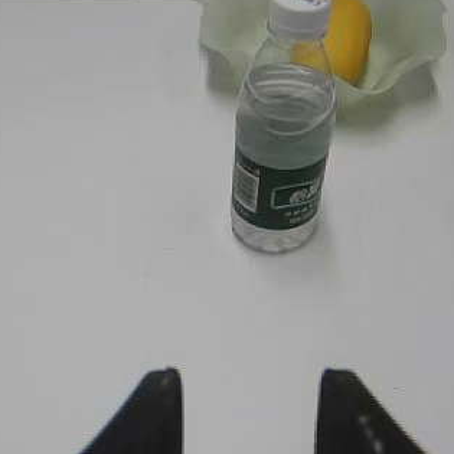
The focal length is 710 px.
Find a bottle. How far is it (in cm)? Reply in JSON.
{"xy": [284, 120], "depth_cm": 39.2}
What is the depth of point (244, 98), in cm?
40.0
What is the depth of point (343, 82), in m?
0.508
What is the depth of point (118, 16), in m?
0.665
